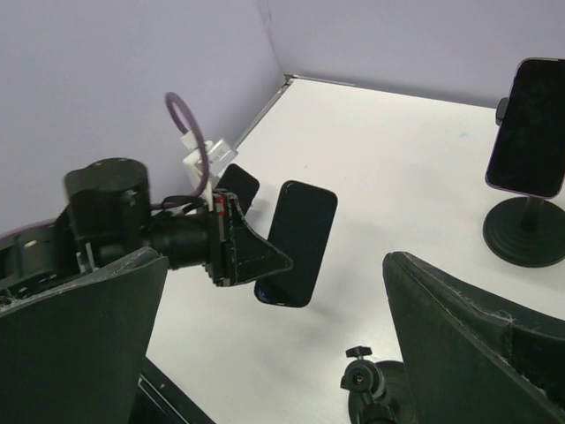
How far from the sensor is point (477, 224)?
0.58 metres

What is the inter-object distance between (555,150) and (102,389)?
44.8 cm

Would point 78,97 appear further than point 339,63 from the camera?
No

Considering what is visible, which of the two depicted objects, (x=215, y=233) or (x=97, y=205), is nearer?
(x=97, y=205)

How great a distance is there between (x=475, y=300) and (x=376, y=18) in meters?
0.74

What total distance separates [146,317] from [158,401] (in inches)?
21.54

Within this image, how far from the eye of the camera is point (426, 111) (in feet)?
2.44

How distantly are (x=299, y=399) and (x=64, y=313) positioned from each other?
0.50 meters

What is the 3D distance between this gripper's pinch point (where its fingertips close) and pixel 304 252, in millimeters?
300

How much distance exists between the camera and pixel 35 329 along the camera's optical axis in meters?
0.07

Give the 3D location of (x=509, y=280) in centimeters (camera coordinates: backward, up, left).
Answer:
(-51.7, -9.3, -31.0)

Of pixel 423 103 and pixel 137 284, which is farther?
pixel 423 103

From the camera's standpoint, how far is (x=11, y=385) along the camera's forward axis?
0.06 meters

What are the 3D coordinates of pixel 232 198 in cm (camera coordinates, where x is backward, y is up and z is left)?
(-39.1, 1.4, 5.1)

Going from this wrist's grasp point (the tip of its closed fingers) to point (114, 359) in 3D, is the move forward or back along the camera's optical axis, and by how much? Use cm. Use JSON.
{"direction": "back", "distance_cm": 4.6}

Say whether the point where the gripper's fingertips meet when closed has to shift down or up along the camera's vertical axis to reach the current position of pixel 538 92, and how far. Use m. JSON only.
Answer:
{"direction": "up", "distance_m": 0.144}

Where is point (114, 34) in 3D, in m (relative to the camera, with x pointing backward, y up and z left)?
(-0.652, 0.309, 0.292)

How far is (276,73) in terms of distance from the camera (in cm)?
99.3

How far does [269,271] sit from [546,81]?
0.36m

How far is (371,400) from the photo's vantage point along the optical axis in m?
0.27

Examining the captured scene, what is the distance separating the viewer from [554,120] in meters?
0.39

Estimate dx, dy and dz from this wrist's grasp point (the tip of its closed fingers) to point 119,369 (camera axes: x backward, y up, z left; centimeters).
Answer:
(4.2, -2.7, 4.3)

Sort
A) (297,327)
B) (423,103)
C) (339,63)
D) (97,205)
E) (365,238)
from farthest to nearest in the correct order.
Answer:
(339,63) > (423,103) > (365,238) > (297,327) > (97,205)

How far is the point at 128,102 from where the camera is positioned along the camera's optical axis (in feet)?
2.33

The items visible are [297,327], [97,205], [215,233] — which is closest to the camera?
[97,205]

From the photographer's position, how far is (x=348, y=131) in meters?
0.79

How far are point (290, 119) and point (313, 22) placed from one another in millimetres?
209
